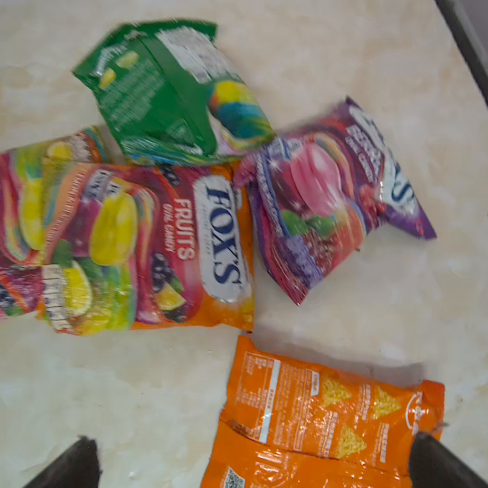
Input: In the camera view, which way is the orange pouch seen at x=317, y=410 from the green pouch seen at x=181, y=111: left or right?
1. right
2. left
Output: 1
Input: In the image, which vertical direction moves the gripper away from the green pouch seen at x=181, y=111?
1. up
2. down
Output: 2
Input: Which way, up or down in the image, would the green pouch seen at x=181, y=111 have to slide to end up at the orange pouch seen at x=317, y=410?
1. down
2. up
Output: 1
